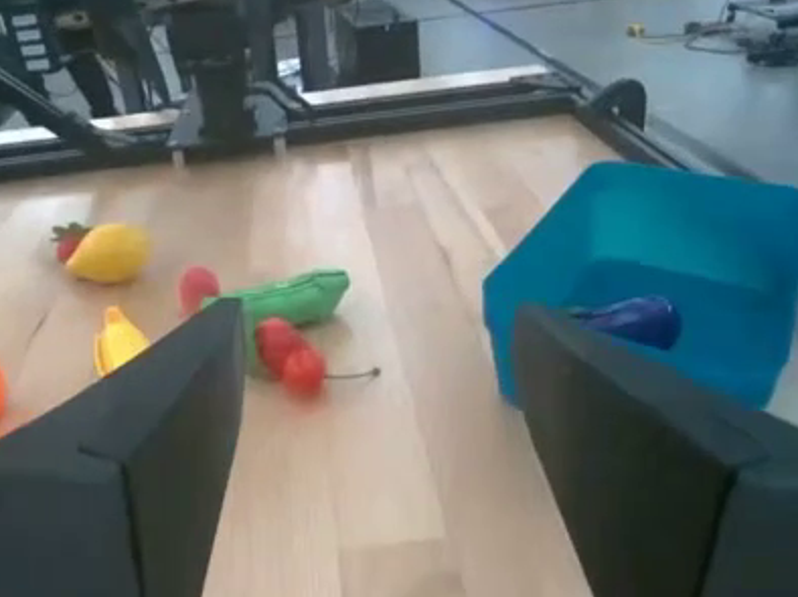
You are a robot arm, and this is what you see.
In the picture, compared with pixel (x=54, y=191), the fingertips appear lower.
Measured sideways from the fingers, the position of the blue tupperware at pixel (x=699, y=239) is 22.9 cm to the right.
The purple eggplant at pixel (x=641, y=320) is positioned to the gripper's right.
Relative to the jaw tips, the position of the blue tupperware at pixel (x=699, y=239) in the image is higher.
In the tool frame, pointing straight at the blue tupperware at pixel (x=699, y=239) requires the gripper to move down.
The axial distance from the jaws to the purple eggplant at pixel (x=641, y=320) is 21.5 cm.
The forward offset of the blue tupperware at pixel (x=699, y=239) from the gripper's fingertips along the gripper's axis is 29.2 cm.
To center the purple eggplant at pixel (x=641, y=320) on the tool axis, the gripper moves 15.9 cm to the right and 10.7 cm down.
